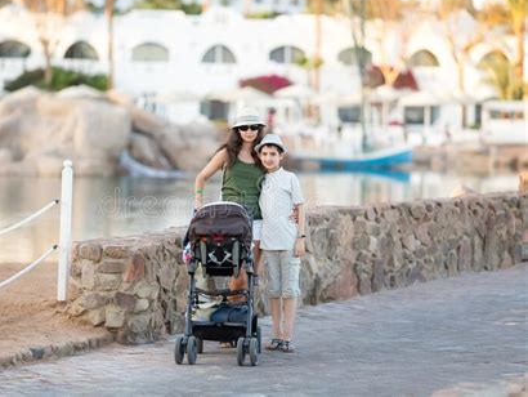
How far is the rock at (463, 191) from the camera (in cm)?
1832.0
